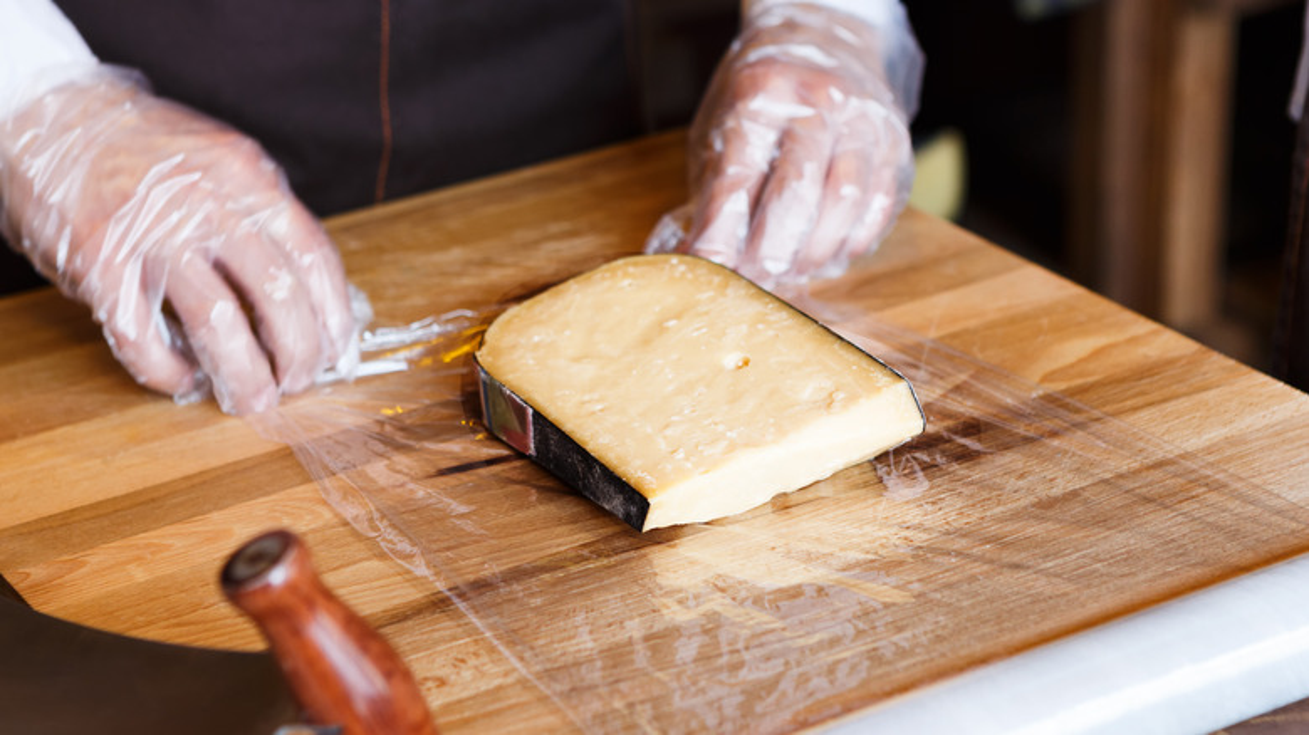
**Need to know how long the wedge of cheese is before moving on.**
Looks like 19.0 cm.

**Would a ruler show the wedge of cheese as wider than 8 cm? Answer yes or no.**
yes

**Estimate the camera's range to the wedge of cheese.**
Approximately 79.7 cm.

